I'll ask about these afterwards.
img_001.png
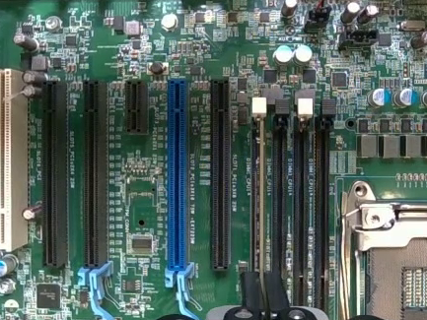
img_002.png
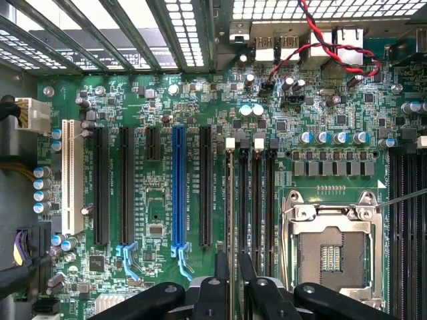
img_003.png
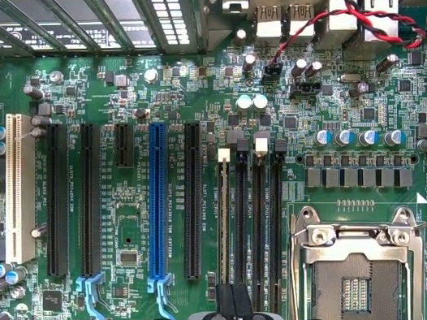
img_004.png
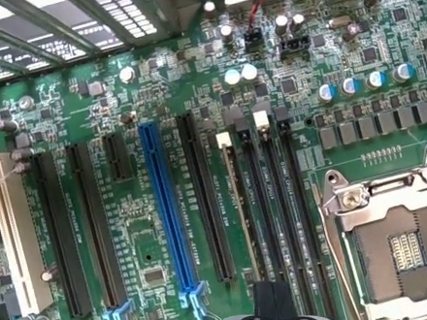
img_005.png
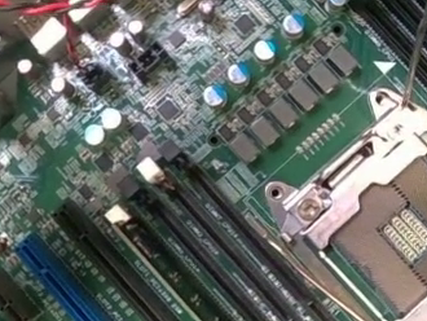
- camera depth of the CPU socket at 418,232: 7.9 in
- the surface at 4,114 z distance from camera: 8.2 in
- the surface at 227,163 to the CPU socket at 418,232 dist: 3.2 in
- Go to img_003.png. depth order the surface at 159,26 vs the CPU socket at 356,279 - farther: the CPU socket at 356,279
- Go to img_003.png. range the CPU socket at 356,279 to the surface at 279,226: 2.2 in
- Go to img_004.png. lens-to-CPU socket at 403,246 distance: 7.7 in
